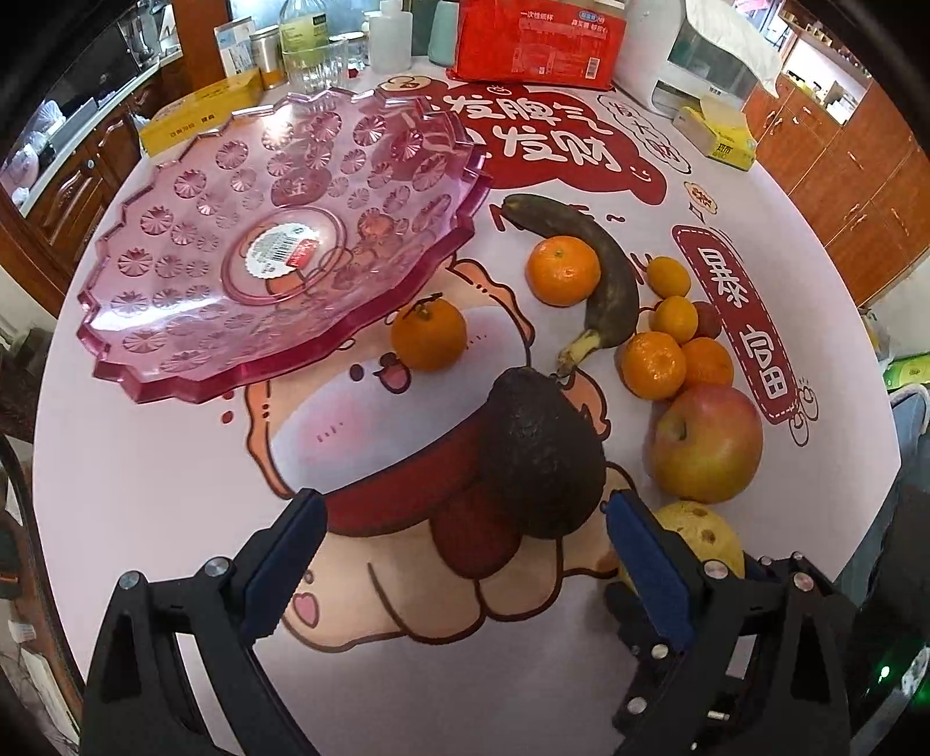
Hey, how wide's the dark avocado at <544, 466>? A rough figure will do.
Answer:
about 5 cm
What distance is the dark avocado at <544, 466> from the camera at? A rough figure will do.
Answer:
about 14 cm
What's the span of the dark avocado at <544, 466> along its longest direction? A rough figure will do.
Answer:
about 7 cm
